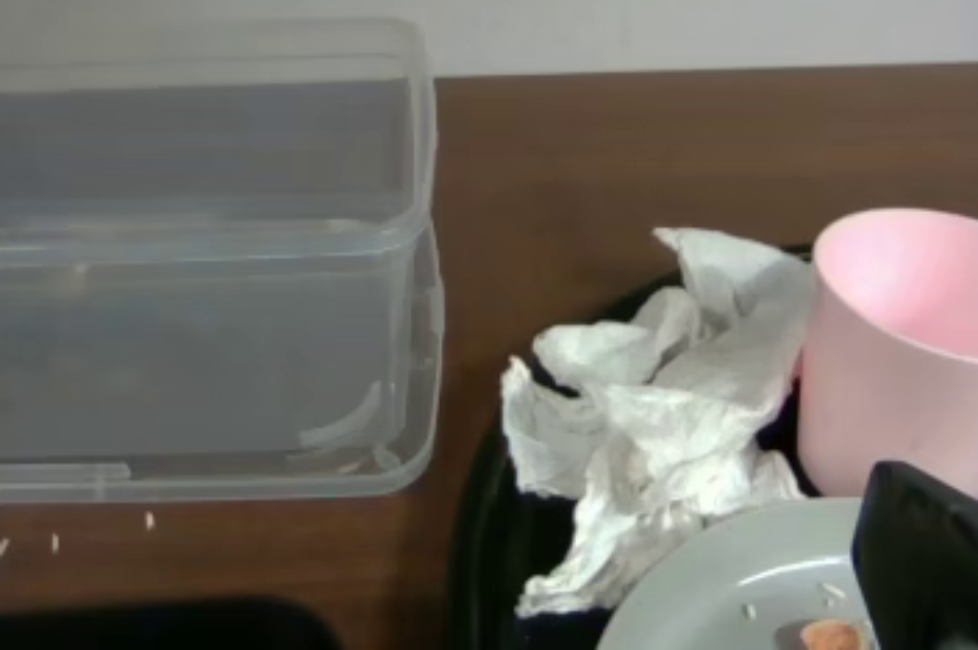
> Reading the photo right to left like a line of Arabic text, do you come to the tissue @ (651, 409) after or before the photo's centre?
Before.
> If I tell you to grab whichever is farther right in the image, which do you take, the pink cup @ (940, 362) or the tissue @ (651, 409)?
The pink cup.
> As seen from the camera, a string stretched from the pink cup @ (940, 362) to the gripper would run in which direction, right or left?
Left.
